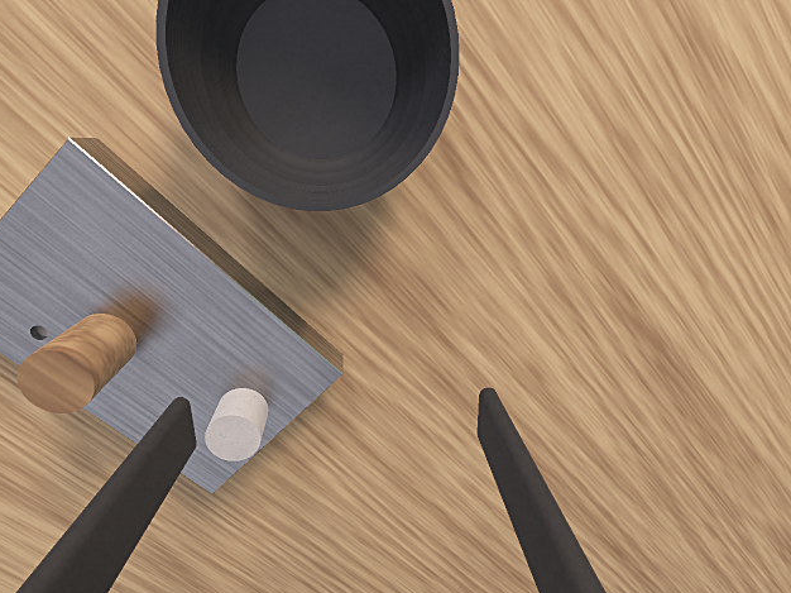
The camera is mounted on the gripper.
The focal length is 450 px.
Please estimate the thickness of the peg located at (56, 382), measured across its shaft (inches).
0.9 inches
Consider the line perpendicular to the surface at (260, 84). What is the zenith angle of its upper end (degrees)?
0 deg
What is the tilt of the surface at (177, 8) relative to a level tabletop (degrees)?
86 deg
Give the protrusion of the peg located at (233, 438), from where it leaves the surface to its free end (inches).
0.8 inches
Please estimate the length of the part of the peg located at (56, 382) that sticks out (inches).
1.3 inches
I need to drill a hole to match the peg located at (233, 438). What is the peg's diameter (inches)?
0.8 inches
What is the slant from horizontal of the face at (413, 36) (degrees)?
60 deg
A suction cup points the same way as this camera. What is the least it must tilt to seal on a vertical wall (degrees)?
70 deg
